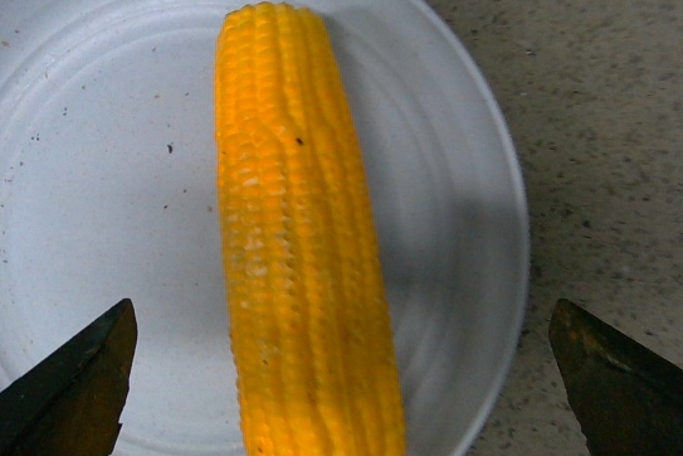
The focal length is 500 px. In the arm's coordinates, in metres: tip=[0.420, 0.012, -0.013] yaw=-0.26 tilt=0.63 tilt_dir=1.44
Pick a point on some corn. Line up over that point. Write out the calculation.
Corn: at (322, 425)
Where the gripper would land: (331, 295)
Gap right in the picture ~ -0.002 m
Gap up in the picture ~ -0.035 m
Picture right, in the arm's axes = (cos(yaw), sin(yaw)) = (cos(-0.26), sin(-0.26)) = (0.966, -0.257)
Picture up, in the arm's axes = (-sin(yaw), cos(yaw)) = (0.257, 0.966)
Move = gap right * picture right + gap up * picture up = -0.002 * (0.966, -0.257) + (-0.035) * (0.257, 0.966) = (-0.011, -0.033) m
New position = tip + move = (0.420, 0.012) + (-0.011, -0.033) = (0.409, -0.021) m
Length of the move = sqrt((-0.011)**2 + (-0.033)**2) = 0.035 m
Lined up before moving (within 0.02 m)? 0.035 >= 0.02, so no
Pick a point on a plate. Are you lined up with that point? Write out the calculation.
Plate: at (52, 145)
Where the gripper would land: (331, 295)
Gap right in the picture ~ -0.105 m
Gap up in the picture ~ 0.049 m
Picture right, in the arm's axes = (cos(yaw), sin(yaw)) = (cos(-0.26), sin(-0.26)) = (0.966, -0.257)
Picture up, in the arm's axes = (-sin(yaw), cos(yaw)) = (0.257, 0.966)
Move = gap right * picture right + gap up * picture up = -0.105 * (0.966, -0.257) + 0.049 * (0.257, 0.966) = (-0.089, 0.074) m
New position = tip + move = (0.420, 0.012) + (-0.089, 0.074) = (0.331, 0.086) m
Length of the move = sqrt((-0.089)**2 + 0.074**2) = 0.116 m
Lined up (within 0.02 m)? 0.116 >= 0.02, so no
